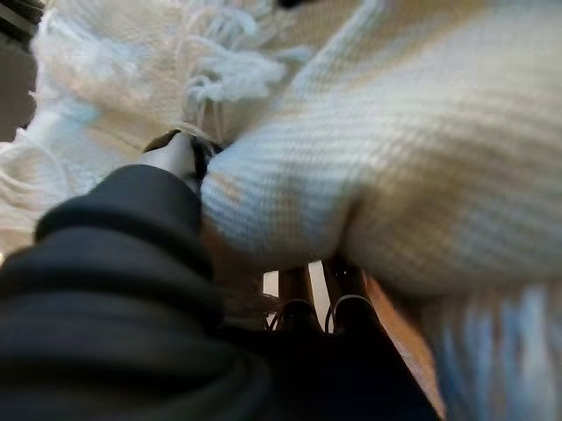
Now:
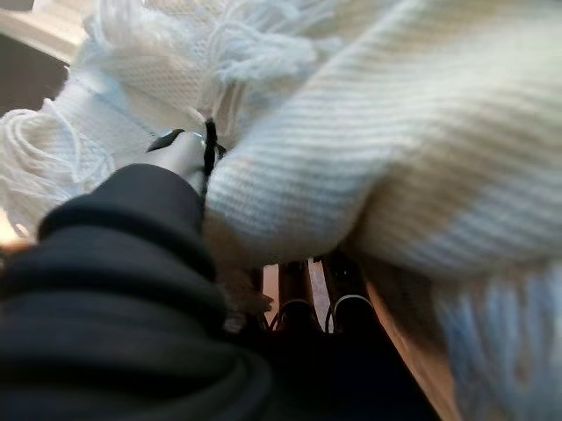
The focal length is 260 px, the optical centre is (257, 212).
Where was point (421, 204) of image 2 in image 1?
moved
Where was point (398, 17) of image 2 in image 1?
moved
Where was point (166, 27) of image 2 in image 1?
out of view
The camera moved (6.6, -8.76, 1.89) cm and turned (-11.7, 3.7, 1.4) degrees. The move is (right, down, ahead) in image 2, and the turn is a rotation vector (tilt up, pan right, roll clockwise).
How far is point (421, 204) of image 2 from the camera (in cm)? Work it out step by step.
In image 1: it moved, so can't triangulate
Estimated depth: about 6.2 cm
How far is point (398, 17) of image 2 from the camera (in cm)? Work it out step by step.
In image 1: it moved, so can't triangulate
Estimated depth: about 6.8 cm
